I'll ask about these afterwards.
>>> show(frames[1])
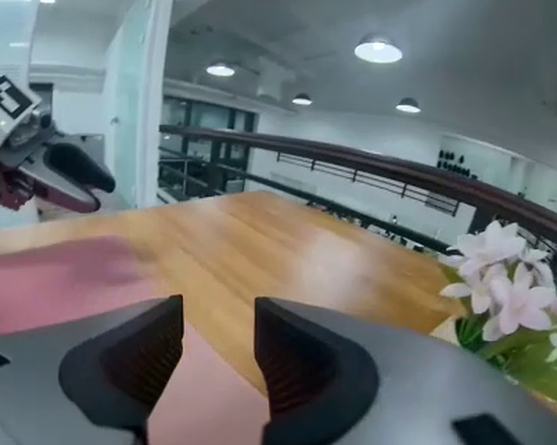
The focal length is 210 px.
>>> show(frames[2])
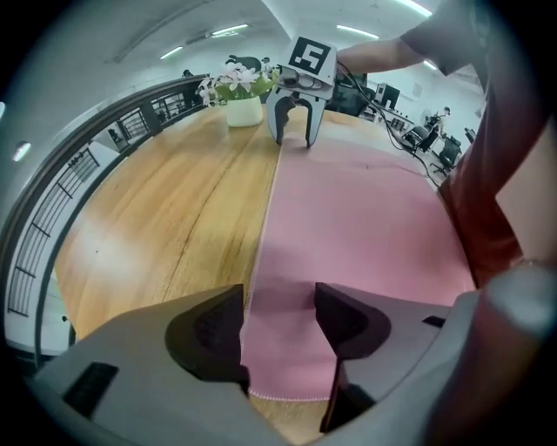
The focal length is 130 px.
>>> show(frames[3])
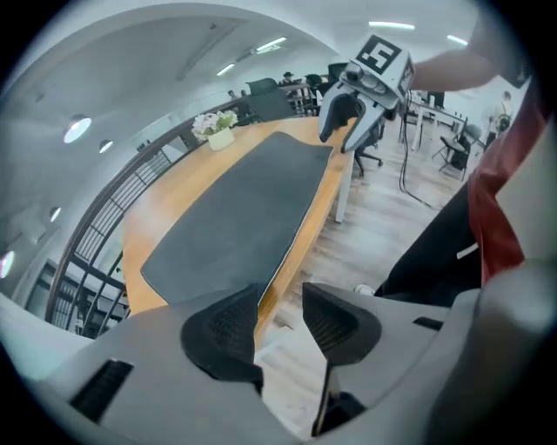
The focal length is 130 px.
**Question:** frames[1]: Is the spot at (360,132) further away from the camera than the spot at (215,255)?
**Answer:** yes

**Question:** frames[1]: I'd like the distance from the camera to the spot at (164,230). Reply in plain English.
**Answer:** I'd say 38.5cm.

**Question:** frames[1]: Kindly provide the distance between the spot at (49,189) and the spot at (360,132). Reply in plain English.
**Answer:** Around 734.6cm.

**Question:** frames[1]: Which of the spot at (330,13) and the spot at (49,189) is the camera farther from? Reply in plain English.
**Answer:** I think the spot at (330,13).

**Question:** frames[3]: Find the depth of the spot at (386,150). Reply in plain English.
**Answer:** About 163.9cm from the camera.

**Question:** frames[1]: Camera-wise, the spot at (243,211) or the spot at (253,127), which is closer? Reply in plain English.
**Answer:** That would be the spot at (243,211).

